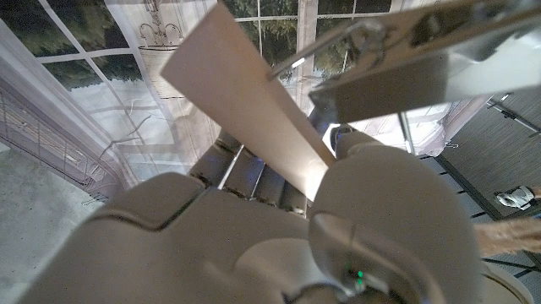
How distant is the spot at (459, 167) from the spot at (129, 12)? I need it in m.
~2.473 meters.
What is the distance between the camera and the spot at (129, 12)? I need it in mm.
~339 millimeters.
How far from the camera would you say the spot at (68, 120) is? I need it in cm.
~46.3 centimeters.
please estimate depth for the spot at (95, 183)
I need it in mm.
~646 millimeters.
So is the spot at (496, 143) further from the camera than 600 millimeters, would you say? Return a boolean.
True
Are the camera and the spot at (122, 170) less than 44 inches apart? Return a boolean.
True
